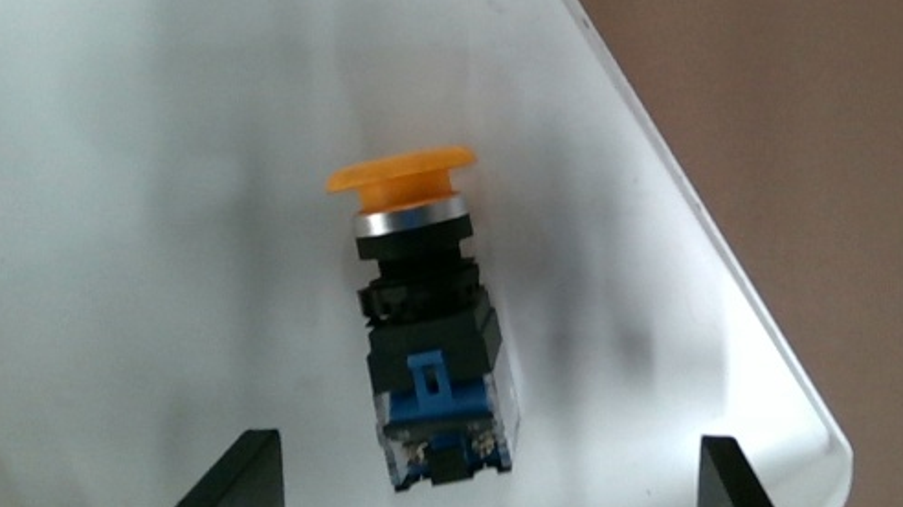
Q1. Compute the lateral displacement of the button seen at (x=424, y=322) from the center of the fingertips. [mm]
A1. left by 18 millimeters

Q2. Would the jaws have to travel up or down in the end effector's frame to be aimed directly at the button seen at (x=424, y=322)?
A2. up

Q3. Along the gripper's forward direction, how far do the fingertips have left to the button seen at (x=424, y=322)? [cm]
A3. 1.3 centimeters

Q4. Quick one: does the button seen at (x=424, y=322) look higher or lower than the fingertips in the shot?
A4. higher

